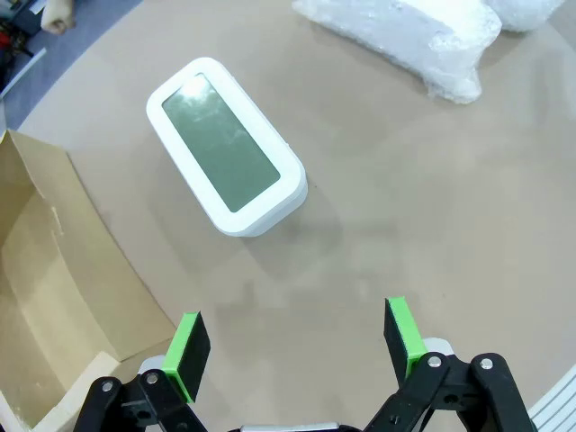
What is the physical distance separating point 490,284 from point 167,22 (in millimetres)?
402

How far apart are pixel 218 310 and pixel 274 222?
0.09 m

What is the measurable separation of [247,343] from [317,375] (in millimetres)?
61

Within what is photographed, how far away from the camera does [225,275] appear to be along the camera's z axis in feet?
0.83

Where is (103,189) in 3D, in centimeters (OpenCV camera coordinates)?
(-18.4, -3.1, 28.3)

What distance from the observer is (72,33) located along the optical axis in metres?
1.54

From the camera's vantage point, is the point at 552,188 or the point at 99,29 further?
the point at 99,29

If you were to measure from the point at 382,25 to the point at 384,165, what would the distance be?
0.11 m

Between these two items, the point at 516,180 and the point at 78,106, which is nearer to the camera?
the point at 516,180

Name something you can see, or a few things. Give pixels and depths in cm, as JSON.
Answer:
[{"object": "cardboard box", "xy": [54, 297], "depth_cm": 28.0}, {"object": "bare clock", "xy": [227, 147], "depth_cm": 21.5}, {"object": "worktop", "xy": [432, 207], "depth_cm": 23.4}]

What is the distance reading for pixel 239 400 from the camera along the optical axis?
0.24 meters

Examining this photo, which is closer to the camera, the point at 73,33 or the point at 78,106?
the point at 78,106

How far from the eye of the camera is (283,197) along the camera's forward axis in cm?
20.5

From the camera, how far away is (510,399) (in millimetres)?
67

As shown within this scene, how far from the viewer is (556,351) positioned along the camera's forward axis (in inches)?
7.92

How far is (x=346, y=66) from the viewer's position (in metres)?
0.26

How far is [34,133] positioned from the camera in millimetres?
314

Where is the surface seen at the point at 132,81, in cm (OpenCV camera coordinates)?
(-16.4, -14.5, 29.2)
